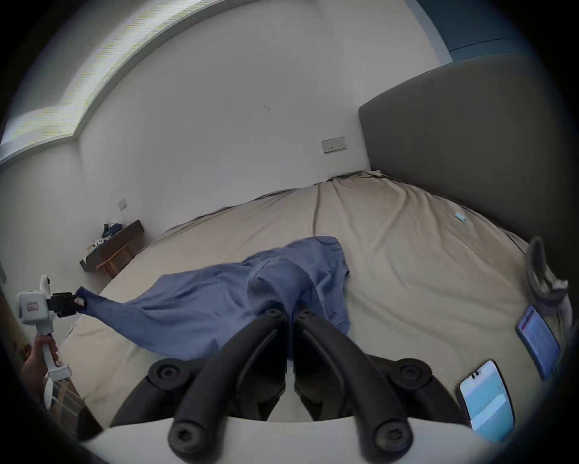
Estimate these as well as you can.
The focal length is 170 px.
Comparing the surface at 351,200 with the surface at 187,195, the object at greater depth is the surface at 187,195.
The distance between the lens and the surface at 208,194 is 131 centimeters.
The surface at 224,144 is farther from the camera than the surface at 384,302 by 88 centimeters.
The surface at 233,157 appears at a camera distance of 119 centimeters.
